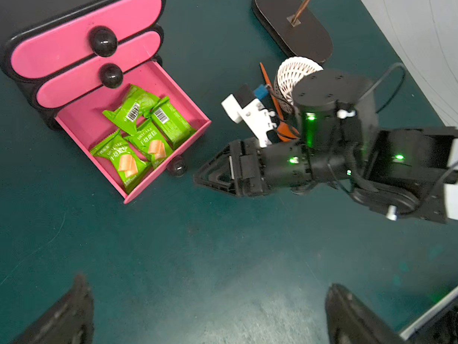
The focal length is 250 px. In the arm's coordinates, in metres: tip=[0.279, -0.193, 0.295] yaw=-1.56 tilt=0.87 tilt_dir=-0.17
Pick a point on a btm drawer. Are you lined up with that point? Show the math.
Btm drawer: at (87, 120)
Where the gripper would land, going straight down: (170, 275)
Error right in the image ≈ -0.136 m
Error up in the image ≈ 0.199 m
Image right, in the arm's axes = (cos(yaw), sin(yaw)) = (cos(-1.56), sin(-1.56)) = (0.011, -1.000)
Image up, in the arm's axes = (-sin(yaw), cos(yaw)) = (1.000, 0.011)
Move = error right * image right + error up * image up = -0.136 * (0.011, -1.000) + 0.199 * (1.000, 0.011) = (0.198, 0.138) m
Goal = tip + move = (0.279, -0.193) + (0.198, 0.138) = (0.477, -0.055) m
Distance to move = sqrt(0.198^2 + 0.138^2) = 0.241 m
Lined up (within 0.02 m)? 0.241 >= 0.02, so no
